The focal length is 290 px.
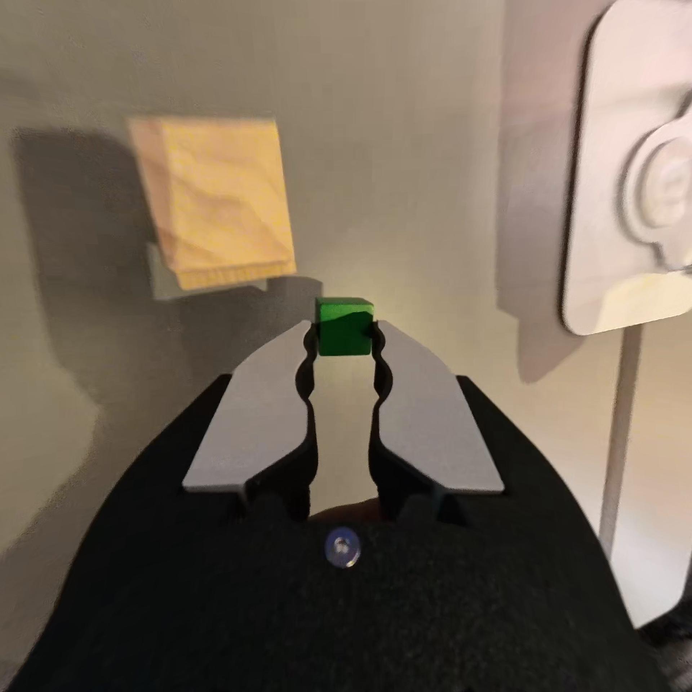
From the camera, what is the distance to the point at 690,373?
309 millimetres

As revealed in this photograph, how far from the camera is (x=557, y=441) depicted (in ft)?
0.929

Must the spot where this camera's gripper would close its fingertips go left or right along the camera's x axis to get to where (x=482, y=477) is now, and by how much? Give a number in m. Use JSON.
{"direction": "right", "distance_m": 0.031}

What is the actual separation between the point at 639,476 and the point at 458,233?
365 millimetres

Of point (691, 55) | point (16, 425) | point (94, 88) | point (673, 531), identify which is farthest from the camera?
point (673, 531)

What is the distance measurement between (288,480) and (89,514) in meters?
0.205

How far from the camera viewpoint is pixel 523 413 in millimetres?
263

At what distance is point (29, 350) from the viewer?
0.515 ft

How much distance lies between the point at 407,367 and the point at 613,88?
27.0 centimetres

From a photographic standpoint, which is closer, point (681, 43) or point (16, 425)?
point (16, 425)

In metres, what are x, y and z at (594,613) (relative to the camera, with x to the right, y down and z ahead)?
(0.039, 0.042, 0.045)

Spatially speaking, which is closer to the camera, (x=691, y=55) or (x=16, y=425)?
(x=16, y=425)

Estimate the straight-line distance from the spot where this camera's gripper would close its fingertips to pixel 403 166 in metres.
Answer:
0.117

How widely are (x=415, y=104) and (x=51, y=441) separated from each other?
0.295m

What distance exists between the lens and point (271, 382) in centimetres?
9.0

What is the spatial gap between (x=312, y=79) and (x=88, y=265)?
15.7 cm

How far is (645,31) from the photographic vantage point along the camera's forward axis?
0.197 metres

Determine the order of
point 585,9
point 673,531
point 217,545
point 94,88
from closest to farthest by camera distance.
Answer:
point 217,545 < point 94,88 < point 585,9 < point 673,531

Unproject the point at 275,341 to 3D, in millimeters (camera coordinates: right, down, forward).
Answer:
(-26, -2, 109)

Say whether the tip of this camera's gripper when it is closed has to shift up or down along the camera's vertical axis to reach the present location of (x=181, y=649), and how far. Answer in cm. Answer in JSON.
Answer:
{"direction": "down", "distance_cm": 5.0}

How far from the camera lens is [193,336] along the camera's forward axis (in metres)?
0.177

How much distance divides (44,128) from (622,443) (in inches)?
20.16

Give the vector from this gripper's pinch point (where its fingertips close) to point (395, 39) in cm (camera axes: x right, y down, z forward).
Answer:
(2.8, -16.4, 2.1)

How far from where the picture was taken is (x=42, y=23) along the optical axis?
5.05 inches

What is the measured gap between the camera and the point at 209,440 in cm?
7.2

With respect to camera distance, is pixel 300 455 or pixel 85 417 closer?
pixel 300 455

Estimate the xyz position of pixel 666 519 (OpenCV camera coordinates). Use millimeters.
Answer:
(407, 220, 368)
